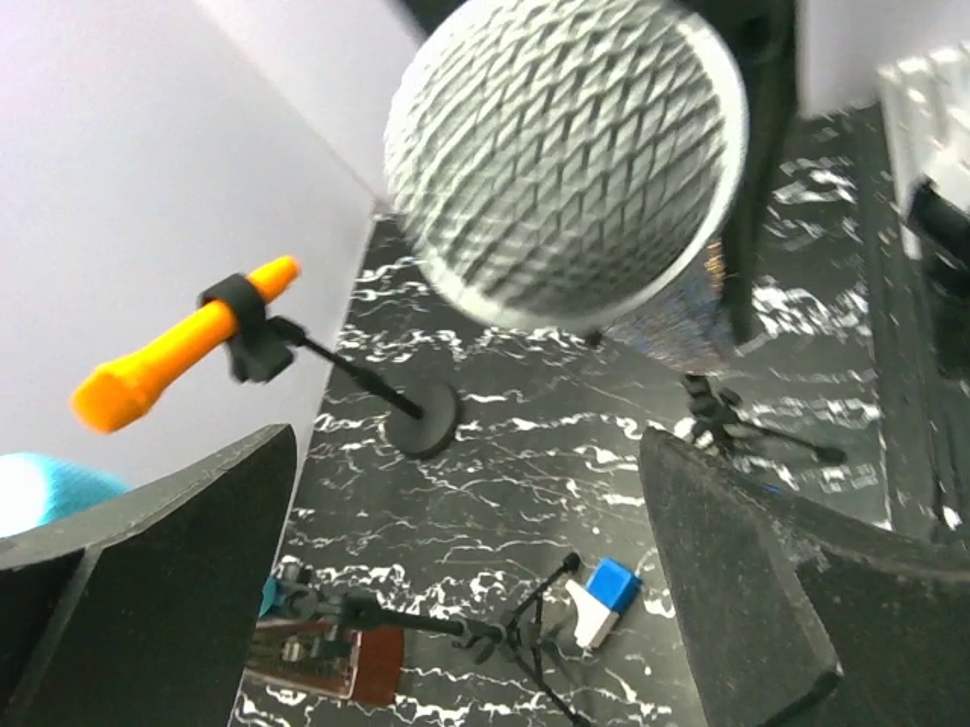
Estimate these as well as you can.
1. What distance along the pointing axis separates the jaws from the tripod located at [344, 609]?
about 3.3 cm
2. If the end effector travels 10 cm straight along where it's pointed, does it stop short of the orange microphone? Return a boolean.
true
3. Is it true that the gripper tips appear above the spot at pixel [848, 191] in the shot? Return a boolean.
false
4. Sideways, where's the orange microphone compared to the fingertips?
25.9 cm to the left
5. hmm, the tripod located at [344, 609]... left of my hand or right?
left
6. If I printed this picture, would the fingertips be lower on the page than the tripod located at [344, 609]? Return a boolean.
false
